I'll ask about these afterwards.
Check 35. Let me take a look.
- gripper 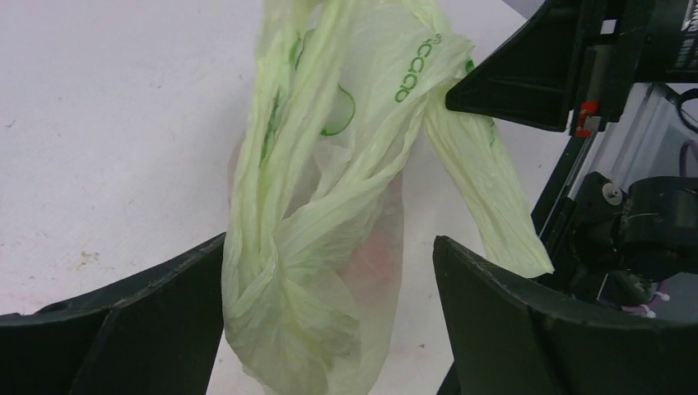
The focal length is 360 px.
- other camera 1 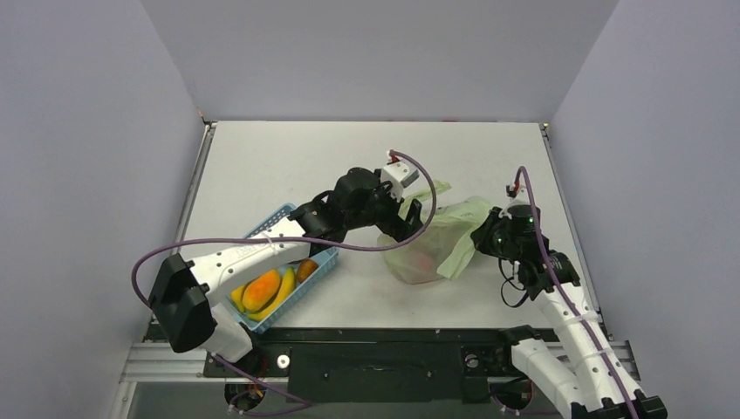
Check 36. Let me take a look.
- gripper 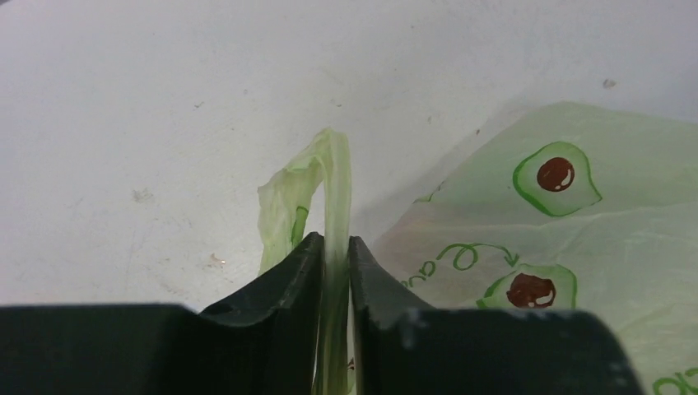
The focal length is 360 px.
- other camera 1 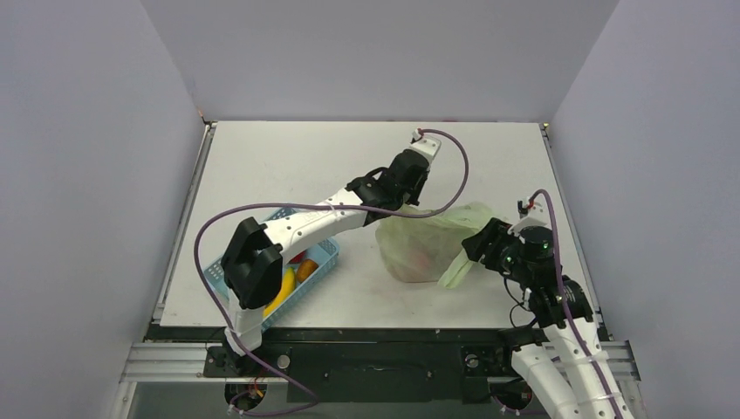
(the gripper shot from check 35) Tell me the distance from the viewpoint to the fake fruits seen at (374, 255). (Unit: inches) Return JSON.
{"value_in": 14.7}
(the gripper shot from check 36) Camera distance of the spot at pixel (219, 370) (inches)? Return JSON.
{"value_in": 1.7}
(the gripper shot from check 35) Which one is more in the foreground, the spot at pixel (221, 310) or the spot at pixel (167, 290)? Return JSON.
{"value": "spot at pixel (167, 290)"}
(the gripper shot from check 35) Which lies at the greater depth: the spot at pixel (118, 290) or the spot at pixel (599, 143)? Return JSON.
{"value": "spot at pixel (599, 143)"}
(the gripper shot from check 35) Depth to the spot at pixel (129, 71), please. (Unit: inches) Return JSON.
{"value_in": 14.8}
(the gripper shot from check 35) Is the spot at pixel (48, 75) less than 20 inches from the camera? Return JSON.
{"value": true}
